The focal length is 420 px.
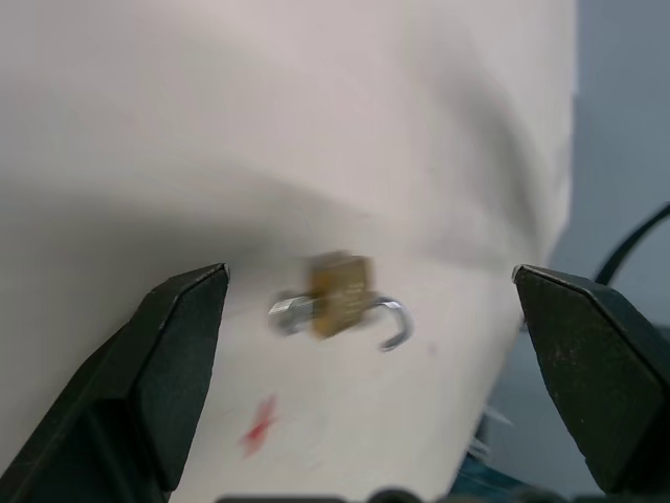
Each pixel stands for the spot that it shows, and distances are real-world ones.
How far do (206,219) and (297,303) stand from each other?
0.039 metres

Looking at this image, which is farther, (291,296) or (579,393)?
(291,296)

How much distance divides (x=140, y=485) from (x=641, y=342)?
3.28 inches

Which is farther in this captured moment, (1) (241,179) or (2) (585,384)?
(1) (241,179)

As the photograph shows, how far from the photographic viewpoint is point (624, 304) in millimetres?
76

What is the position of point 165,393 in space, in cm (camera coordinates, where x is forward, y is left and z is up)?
(6.7, 2.8, -2.3)

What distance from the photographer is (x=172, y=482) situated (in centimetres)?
6.8

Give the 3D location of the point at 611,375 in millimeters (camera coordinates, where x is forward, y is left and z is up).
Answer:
(70, -47, -21)

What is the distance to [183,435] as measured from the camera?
0.240 feet

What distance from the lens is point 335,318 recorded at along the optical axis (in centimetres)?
12.8

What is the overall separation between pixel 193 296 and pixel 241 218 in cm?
3.5

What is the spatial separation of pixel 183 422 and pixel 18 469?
2.6 centimetres

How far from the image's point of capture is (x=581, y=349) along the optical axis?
0.255 ft

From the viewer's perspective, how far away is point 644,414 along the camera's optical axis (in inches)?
2.50

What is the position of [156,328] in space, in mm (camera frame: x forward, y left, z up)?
(67, 29, -12)

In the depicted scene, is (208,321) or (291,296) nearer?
(208,321)

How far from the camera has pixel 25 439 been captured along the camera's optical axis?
0.080 metres

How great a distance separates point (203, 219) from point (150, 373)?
0.153 ft

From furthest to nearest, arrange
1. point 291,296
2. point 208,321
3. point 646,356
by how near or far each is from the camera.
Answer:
1. point 291,296
2. point 208,321
3. point 646,356

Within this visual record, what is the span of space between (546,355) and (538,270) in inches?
0.78

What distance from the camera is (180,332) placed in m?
0.073

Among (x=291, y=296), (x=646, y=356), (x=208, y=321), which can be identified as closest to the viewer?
(x=646, y=356)

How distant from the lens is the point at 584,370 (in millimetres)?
77
